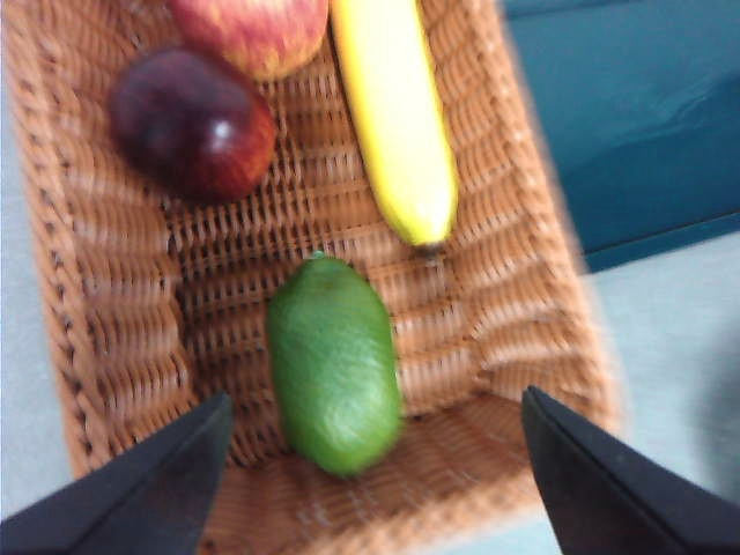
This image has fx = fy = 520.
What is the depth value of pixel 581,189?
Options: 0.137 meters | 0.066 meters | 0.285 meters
0.285 meters
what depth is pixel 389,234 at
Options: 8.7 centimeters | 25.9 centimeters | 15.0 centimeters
25.9 centimeters
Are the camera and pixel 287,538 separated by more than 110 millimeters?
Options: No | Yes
Yes
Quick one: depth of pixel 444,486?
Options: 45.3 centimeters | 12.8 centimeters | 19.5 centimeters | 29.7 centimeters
19.5 centimeters
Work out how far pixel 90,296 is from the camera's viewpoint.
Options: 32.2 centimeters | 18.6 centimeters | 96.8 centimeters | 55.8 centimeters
18.6 centimeters
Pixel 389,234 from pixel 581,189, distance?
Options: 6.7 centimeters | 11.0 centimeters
11.0 centimeters
